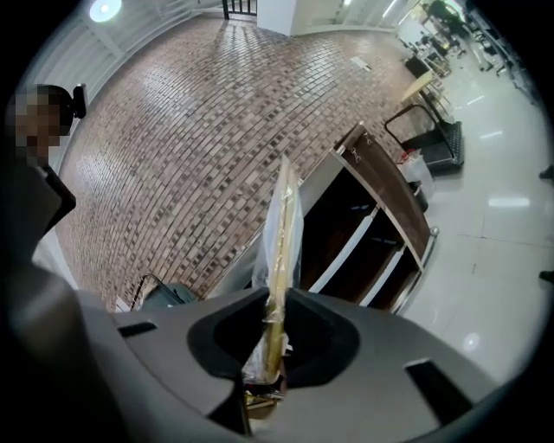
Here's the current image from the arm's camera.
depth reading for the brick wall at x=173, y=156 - 839 mm
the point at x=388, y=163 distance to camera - 482 mm
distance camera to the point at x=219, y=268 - 913 mm
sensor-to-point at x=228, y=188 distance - 896 mm
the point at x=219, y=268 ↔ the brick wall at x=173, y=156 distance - 981 mm
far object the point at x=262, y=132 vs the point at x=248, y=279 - the point at x=262, y=132
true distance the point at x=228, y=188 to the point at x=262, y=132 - 504 mm
